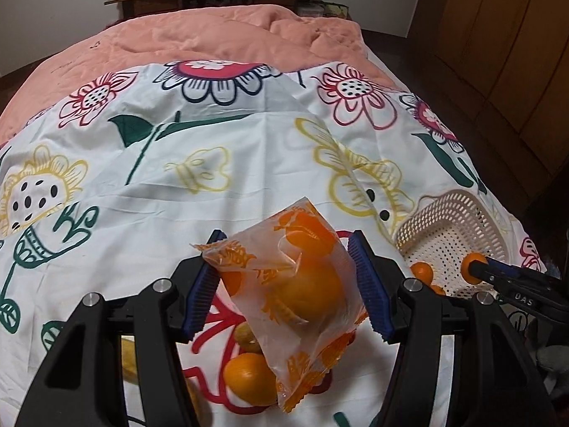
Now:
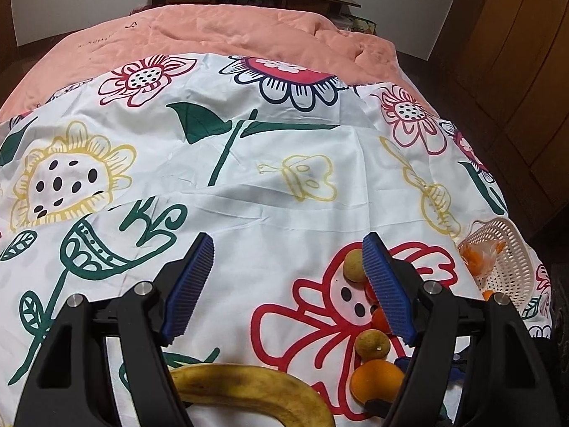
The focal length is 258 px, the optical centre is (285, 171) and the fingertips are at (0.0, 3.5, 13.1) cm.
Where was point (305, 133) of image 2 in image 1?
[215, 127]
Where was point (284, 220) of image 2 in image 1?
[176, 212]
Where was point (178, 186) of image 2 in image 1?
[106, 191]
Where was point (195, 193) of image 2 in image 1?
[106, 195]
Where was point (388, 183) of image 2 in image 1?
[293, 166]
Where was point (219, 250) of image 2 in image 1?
[119, 242]
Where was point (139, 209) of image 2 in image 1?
[66, 213]
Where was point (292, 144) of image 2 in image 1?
[200, 140]
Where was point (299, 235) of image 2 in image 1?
[189, 225]
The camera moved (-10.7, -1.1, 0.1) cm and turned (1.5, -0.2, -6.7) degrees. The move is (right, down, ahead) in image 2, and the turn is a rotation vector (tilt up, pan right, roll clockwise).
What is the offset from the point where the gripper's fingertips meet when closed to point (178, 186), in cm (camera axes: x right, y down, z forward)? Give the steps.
Same point in image 1: (106, 191)
Lens distortion: too large to triangulate
Depth ~ 26.3 cm
Right of the camera ~ -11.6 cm
Down from the camera ~ 1.6 cm
Offset = (right, down, depth) - fingertips = (-11.6, 1.6, 26.3) - (0.0, 3.5, 13.1) = (-11.6, -1.9, 13.2) cm
Is that point where the fingertips would close? no
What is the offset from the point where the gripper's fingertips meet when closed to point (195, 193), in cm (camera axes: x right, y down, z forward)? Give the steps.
Same point in image 1: (106, 195)
Lens distortion: too large to triangulate
Depth ~ 21.9 cm
Right of the camera ~ -8.1 cm
Down from the camera ~ 1.9 cm
Offset = (right, down, depth) - fingertips = (-8.1, 1.9, 21.9) - (0.0, 3.5, 13.1) = (-8.1, -1.6, 8.8) cm
Is that point where the fingertips would close? no
